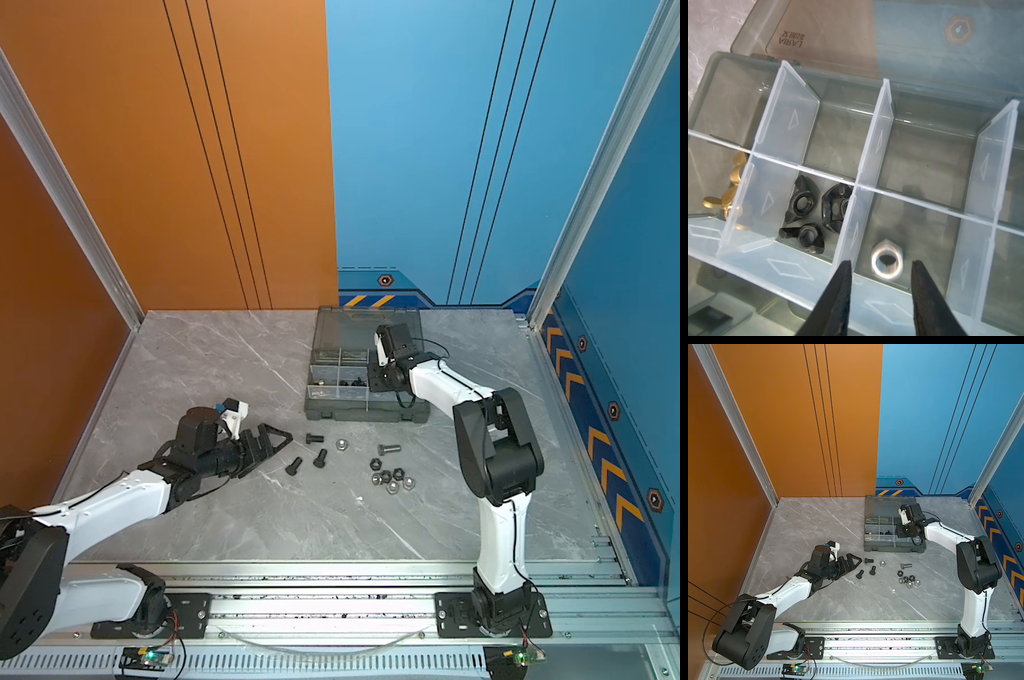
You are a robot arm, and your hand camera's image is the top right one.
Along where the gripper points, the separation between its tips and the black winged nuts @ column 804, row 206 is seven centimetres.
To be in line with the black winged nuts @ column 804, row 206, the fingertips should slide six centimetres to the left.
